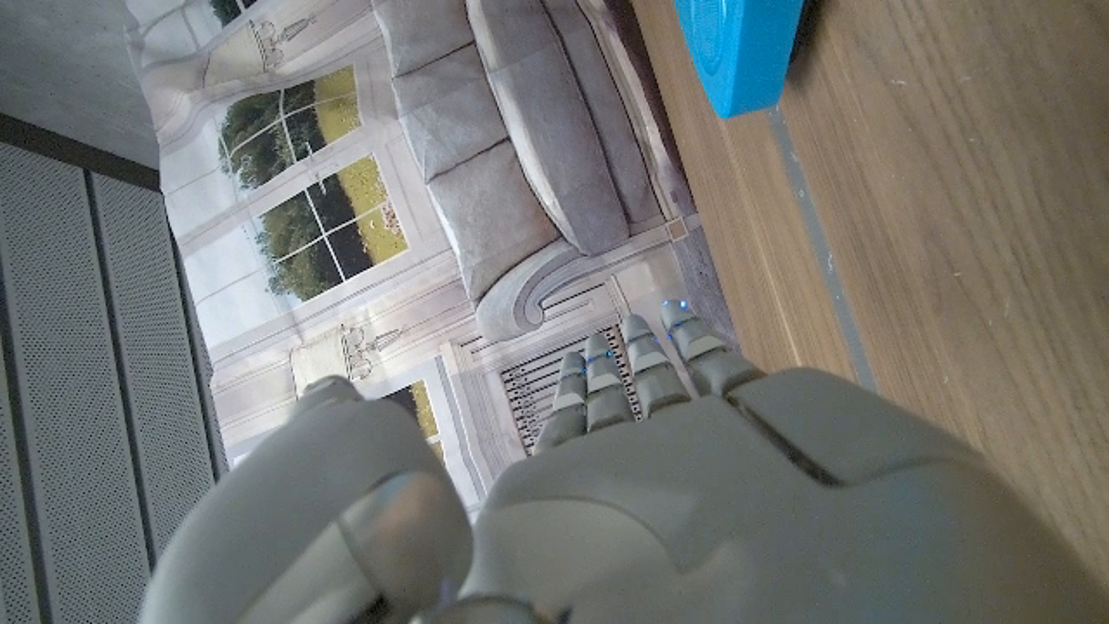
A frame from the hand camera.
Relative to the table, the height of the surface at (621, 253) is 114 mm.
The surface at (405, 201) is 412 mm above the table.
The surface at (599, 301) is 161 mm above the table.
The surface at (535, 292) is 249 mm above the table.
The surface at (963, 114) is 0 mm above the table.
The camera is 145 mm above the table.
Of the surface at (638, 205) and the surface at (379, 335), the surface at (638, 205) is lower.
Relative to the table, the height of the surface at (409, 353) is 467 mm.
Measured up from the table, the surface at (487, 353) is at 341 mm.
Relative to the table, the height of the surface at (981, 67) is 0 mm.
